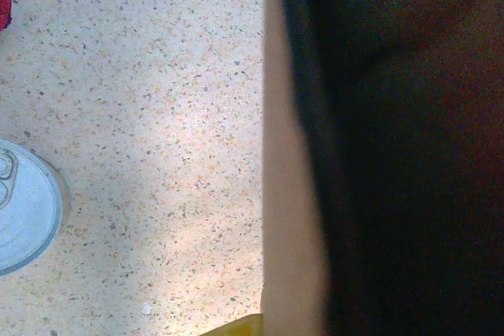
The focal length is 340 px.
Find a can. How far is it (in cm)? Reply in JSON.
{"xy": [19, 212], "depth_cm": 18.0}
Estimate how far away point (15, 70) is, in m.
0.226
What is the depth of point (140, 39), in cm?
26.0
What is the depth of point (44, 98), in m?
0.234
